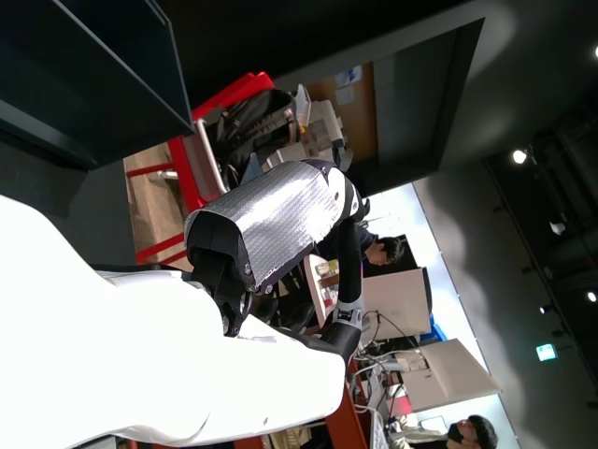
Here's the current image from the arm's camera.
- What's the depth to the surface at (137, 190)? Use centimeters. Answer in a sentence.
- The surface at (137, 190) sits 168.5 cm from the camera.
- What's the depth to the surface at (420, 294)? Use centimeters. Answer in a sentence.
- The surface at (420, 294) sits 143.8 cm from the camera.
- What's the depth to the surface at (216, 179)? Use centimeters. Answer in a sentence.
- The surface at (216, 179) sits 116.6 cm from the camera.
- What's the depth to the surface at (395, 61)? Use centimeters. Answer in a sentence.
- The surface at (395, 61) sits 323.1 cm from the camera.
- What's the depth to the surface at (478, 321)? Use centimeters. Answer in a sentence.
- The surface at (478, 321) sits 517.3 cm from the camera.
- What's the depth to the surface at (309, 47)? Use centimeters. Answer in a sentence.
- The surface at (309, 47) sits 253.2 cm from the camera.
